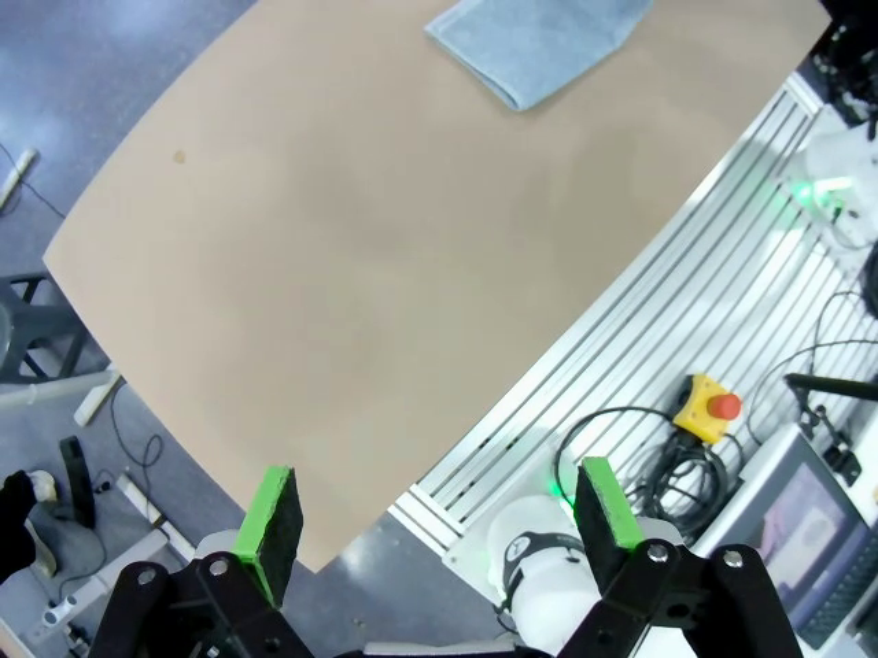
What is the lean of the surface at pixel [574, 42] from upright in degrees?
~90 deg
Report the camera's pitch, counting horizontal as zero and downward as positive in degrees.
~88 deg
